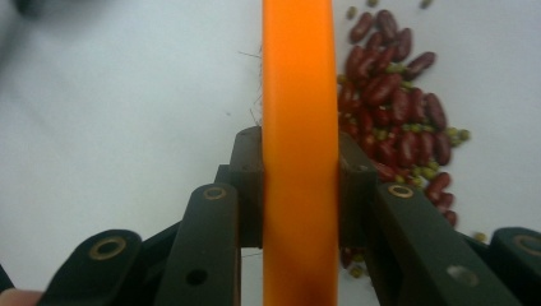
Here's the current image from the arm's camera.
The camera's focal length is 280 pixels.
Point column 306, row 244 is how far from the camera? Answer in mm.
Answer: I'd estimate 76 mm.
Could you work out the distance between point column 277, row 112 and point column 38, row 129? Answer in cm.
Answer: Roughly 22.9 cm in a straight line.
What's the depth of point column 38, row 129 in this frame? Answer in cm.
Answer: The depth is 21.3 cm.
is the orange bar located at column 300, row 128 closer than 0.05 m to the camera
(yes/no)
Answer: No.
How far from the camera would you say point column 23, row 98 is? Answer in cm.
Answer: Roughly 22.1 cm.
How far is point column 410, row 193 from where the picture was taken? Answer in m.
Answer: About 0.070 m from the camera.
